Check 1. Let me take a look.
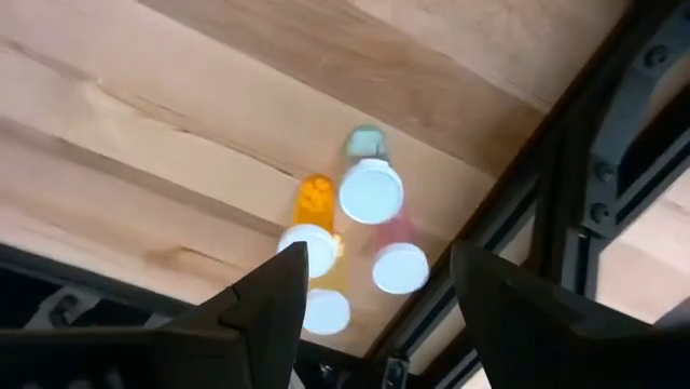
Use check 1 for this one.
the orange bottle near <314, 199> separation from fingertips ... 10.5 cm
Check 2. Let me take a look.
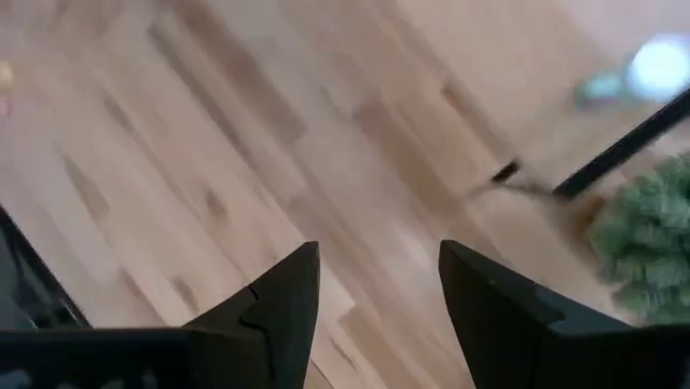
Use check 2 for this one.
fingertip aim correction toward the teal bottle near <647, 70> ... 28.5 cm to the right / 4.9 cm up
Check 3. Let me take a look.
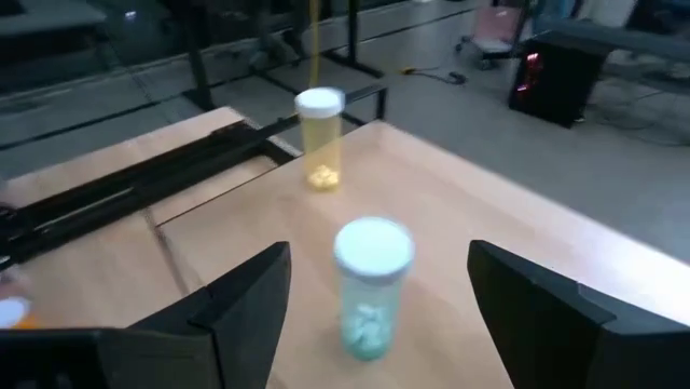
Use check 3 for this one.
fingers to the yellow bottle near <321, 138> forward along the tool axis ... 11.8 cm
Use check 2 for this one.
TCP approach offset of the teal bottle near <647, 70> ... 27.5 cm
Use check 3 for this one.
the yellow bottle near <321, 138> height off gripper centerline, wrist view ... 1.2 cm up
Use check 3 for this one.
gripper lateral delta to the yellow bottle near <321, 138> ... 3.0 cm to the left
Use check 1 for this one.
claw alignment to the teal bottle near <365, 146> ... 0.3 cm to the left / 1.1 cm up
